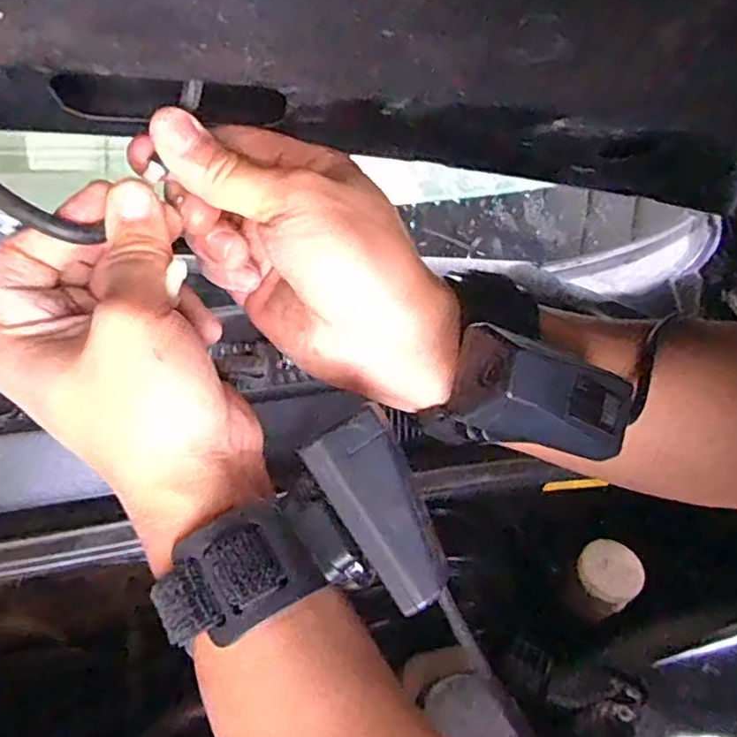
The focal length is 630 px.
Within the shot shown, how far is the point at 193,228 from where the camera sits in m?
0.243

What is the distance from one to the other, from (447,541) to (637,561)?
0.472 feet

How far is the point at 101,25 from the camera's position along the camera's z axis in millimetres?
179

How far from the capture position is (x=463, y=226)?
1.618 ft

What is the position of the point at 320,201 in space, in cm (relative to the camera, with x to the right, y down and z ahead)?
(-1.7, -5.8, 22.1)

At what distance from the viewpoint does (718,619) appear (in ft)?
1.430

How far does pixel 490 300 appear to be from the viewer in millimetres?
250

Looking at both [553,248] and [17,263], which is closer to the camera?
[17,263]

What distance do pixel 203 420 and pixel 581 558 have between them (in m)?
0.367

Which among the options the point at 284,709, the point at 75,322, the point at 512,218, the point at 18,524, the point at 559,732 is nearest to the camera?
the point at 284,709

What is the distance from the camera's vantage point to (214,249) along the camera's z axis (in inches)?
9.83

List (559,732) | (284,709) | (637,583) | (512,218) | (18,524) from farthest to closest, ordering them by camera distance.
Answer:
(512,218), (637,583), (559,732), (18,524), (284,709)

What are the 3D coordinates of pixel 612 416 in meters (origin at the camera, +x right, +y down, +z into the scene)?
(0.087, 0.017, 0.221)

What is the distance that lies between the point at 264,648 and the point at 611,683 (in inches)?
12.59

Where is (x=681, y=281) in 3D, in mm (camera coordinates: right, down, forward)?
(277, -77, 558)

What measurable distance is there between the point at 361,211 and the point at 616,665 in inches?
14.35

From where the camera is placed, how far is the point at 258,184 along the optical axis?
0.753ft

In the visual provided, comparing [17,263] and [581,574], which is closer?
[17,263]

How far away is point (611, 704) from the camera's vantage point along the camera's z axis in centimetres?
40.0

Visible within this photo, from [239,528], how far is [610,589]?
35.9 centimetres

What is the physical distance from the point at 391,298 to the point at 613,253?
0.380 metres

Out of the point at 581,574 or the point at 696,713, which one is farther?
the point at 581,574

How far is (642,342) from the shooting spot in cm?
27.2
